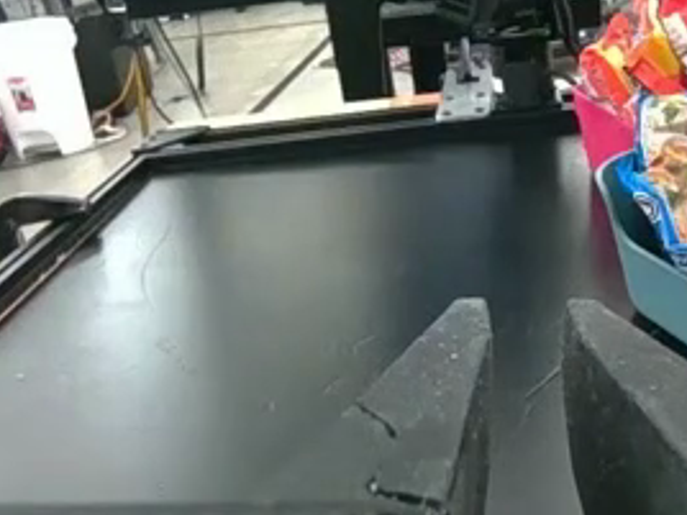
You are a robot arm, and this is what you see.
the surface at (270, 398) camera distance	431 millimetres
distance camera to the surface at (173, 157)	805 millimetres
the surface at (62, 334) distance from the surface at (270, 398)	179 millimetres
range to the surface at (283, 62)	4779 millimetres
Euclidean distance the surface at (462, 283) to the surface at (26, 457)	247 millimetres
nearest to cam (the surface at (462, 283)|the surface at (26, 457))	The surface at (26, 457)
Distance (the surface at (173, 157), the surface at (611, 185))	497 millimetres
